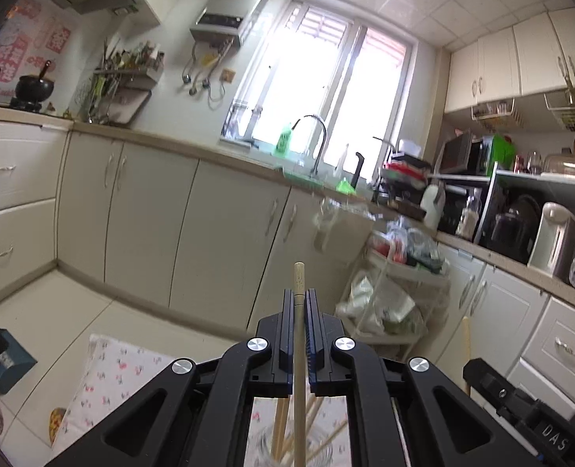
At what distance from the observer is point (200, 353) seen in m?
0.90

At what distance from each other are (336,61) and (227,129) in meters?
0.96

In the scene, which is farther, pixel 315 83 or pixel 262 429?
pixel 315 83

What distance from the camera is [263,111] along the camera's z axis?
146.6cm

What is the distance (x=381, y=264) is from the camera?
0.78 metres

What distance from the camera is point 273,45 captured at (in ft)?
4.47

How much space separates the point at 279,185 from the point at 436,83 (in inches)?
60.83

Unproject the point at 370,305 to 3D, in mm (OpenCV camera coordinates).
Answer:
(291, 253, 792)

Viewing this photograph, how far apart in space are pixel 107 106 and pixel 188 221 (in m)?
1.07

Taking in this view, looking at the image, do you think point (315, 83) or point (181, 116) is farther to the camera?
point (315, 83)

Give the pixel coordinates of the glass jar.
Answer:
(292, 456)

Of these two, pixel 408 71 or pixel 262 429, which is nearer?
pixel 262 429

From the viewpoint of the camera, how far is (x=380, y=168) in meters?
1.32

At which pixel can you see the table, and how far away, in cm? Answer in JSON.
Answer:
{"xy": [112, 368], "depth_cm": 25.1}

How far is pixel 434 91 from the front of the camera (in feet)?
4.39

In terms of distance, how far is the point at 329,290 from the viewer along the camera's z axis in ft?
3.31

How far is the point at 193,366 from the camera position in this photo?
6.8 centimetres

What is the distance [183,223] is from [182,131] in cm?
74.8

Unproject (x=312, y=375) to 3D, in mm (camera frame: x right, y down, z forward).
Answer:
(8, 47, 71)

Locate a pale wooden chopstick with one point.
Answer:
(299, 282)
